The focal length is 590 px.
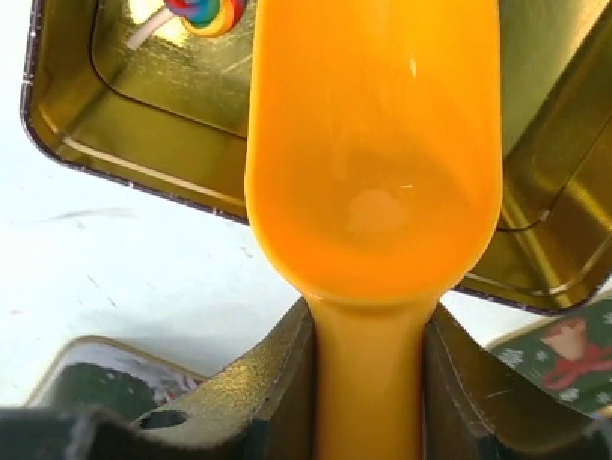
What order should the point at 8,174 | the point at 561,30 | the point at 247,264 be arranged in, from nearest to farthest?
the point at 561,30, the point at 8,174, the point at 247,264

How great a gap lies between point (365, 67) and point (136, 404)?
180 mm

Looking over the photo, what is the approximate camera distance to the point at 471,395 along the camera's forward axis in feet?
0.269

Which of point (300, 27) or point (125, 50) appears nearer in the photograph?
point (300, 27)

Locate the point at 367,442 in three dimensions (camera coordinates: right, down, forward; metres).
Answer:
(0.012, 0.043, 0.118)

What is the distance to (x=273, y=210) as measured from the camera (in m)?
0.132

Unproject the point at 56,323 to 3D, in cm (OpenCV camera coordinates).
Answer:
(-10.5, 4.0, 26.1)

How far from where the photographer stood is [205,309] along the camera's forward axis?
0.851 ft

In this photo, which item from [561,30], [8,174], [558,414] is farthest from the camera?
[8,174]

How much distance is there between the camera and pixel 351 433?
119mm

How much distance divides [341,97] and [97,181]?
122 mm

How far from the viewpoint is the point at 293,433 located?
0.312ft

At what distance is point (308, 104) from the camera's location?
0.444ft

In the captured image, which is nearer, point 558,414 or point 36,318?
point 558,414

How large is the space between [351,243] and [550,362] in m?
0.170

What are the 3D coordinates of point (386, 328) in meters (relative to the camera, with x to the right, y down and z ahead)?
(0.017, 0.020, 0.121)

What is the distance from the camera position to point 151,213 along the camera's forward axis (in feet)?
0.756

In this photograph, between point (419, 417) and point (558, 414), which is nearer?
point (558, 414)

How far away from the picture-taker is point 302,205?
13.1 centimetres

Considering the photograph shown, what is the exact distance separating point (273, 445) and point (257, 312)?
0.184m

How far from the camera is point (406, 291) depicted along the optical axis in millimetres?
121

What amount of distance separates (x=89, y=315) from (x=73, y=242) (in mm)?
38

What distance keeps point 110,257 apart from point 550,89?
0.586ft
